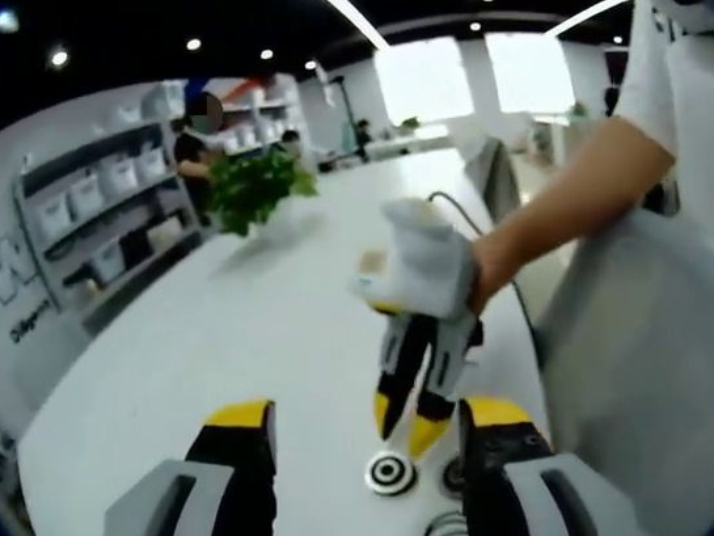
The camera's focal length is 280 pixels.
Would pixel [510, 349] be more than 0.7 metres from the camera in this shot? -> no
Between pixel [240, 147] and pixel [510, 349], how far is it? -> about 3.45 metres
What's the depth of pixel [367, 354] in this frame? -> about 0.35 metres
